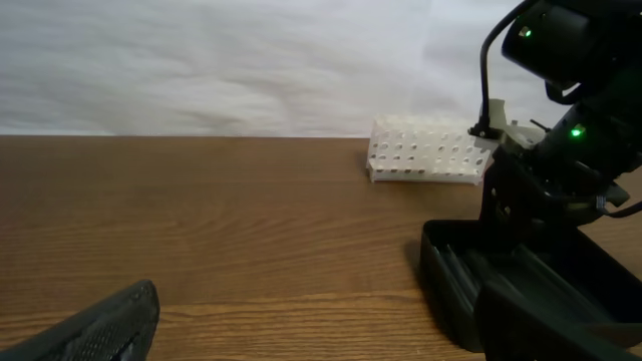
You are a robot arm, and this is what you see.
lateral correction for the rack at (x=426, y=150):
right
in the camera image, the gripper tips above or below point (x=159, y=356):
above
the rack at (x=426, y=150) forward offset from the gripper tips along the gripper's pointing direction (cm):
38.9
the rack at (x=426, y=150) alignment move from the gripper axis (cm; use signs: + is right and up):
(15.7, -10.0)
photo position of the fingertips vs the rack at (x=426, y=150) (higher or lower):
lower
